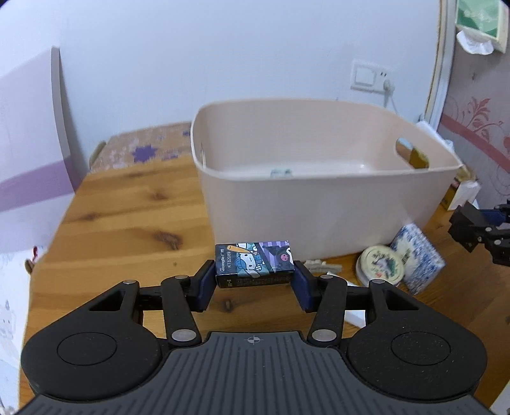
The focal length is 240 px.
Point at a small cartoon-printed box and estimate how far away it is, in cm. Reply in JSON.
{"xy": [245, 264], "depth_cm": 14.0}
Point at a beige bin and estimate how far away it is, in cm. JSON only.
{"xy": [330, 176], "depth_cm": 15.6}
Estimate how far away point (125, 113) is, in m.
0.51
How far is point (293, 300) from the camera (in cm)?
21.3
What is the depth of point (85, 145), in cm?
52.7
